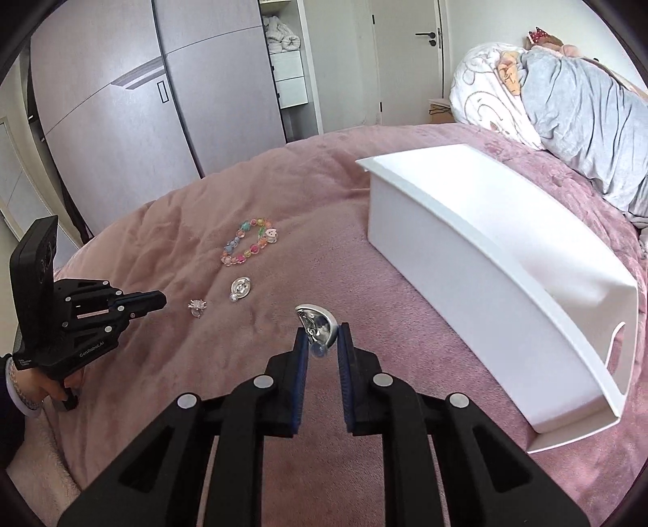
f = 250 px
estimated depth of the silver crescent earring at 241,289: 24.9 cm
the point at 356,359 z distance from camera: 9.3 cm
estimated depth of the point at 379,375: 8.1 cm
